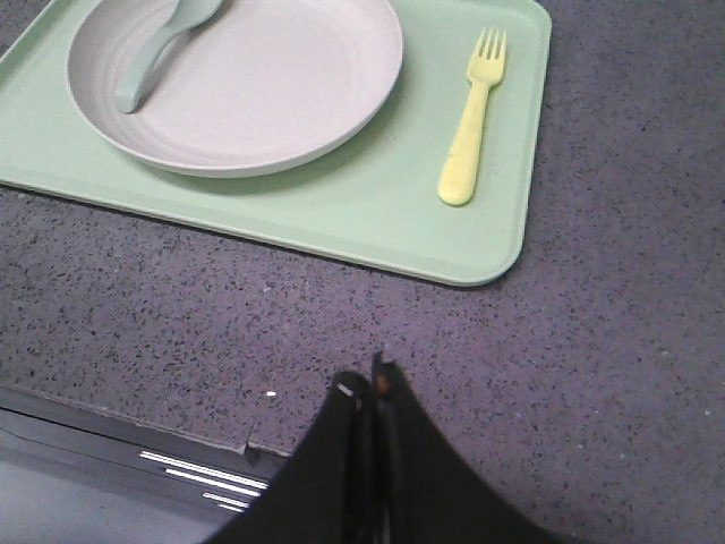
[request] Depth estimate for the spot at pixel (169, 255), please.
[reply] 33.2 centimeters.
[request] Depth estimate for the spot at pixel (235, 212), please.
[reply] 34.6 centimeters.
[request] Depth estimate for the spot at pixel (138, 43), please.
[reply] 41.7 centimeters.
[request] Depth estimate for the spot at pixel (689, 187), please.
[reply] 35.6 centimeters.
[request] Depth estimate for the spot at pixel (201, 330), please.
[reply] 30.7 centimeters.
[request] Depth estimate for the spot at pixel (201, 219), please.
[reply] 33.7 centimeters.
